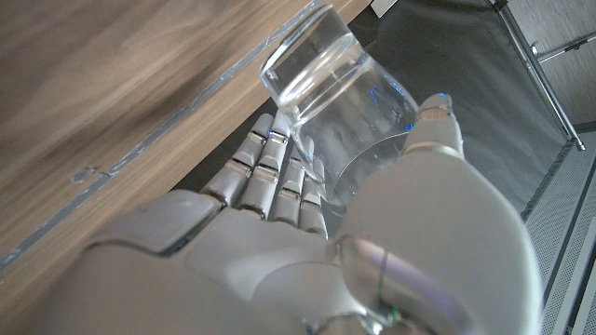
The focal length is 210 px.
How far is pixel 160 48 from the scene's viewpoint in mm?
107

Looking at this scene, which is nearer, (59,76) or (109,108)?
(59,76)

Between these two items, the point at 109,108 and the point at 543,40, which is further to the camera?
the point at 543,40

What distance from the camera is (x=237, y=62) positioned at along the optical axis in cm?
19.6

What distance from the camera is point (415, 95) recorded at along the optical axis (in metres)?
0.593

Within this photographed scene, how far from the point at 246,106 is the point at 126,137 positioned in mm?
240

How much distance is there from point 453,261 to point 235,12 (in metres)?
0.163

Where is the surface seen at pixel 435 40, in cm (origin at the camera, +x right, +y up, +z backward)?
(40.3, 37.4, -62.3)

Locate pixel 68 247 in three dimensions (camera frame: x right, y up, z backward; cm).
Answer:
(-24.8, -7.2, -22.1)

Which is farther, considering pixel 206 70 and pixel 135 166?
pixel 135 166

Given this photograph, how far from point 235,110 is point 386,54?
0.482 m

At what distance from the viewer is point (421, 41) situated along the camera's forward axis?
0.613 metres

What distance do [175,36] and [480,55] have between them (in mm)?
885

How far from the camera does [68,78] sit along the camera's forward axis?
8.2cm

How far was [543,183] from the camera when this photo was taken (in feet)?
2.399

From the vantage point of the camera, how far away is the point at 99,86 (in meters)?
0.096

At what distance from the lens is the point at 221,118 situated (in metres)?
0.297
